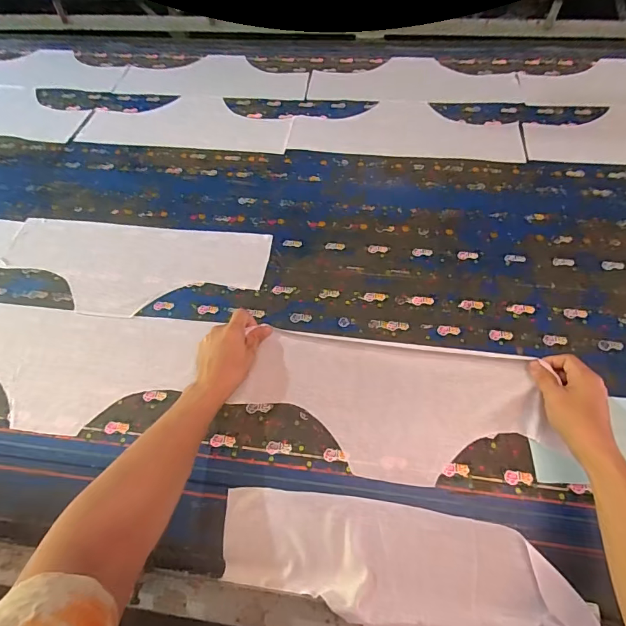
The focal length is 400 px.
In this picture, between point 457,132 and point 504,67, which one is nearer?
point 457,132

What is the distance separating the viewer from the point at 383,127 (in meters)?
0.872

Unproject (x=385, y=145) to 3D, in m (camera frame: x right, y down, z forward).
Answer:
(0.153, -0.354, 0.842)

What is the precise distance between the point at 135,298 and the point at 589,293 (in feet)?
2.388

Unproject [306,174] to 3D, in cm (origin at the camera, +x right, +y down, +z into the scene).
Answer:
(-1.2, -28.3, 81.4)

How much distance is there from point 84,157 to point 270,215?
0.492 metres

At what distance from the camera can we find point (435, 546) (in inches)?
18.04

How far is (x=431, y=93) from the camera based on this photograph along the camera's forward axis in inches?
36.62

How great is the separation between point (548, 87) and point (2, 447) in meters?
1.252

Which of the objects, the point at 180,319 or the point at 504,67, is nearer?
the point at 180,319

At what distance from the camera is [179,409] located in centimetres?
45.8

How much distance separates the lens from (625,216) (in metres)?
0.706

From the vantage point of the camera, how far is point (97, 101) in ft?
3.359

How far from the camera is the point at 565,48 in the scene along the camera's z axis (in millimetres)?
1009

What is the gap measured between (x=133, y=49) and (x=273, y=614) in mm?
1437

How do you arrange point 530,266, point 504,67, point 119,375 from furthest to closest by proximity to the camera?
point 504,67 > point 530,266 > point 119,375

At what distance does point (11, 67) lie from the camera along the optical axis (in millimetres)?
1173

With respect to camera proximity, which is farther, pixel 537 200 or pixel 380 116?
pixel 380 116

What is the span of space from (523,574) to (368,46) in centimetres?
120.6

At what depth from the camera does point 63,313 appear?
2.142 feet

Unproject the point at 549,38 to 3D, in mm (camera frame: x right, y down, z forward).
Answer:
(615, -714, 1036)

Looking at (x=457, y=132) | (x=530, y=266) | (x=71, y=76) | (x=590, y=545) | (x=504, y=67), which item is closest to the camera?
(x=590, y=545)

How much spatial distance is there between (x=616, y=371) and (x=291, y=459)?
1.525ft
